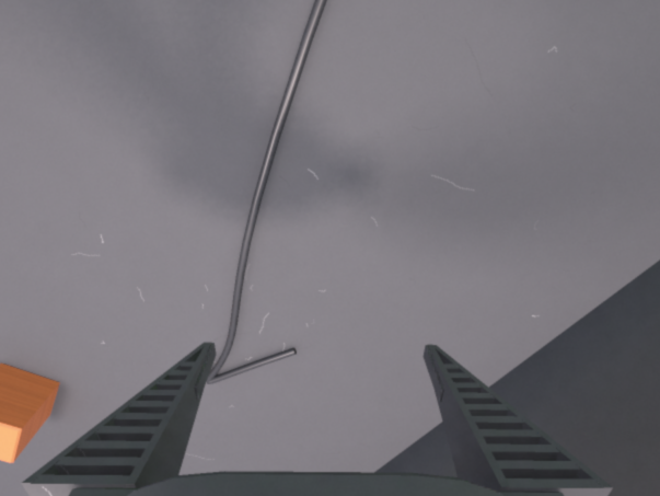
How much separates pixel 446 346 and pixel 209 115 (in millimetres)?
231

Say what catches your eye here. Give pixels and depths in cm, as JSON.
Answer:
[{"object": "block", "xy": [10, 411], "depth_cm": 25.4}]

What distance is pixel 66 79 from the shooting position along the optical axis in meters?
0.19

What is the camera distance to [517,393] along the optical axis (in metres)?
0.34

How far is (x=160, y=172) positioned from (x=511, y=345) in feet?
0.91

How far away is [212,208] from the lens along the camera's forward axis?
8.78 inches

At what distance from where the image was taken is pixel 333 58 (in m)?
0.19

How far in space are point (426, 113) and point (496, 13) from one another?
0.05 metres

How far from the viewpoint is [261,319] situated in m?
0.26

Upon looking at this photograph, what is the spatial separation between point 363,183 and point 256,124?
0.232 feet

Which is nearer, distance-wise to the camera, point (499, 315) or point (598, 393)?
point (499, 315)

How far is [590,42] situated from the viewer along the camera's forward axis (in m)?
0.19

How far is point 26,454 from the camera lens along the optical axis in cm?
33.1

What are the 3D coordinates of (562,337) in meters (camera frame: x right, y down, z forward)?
(0.218, 0.085, 0.339)

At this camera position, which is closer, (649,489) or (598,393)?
(649,489)

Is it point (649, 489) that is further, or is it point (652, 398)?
point (652, 398)

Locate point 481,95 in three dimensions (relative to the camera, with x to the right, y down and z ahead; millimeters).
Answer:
(82, -82, 197)

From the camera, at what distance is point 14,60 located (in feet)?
0.60
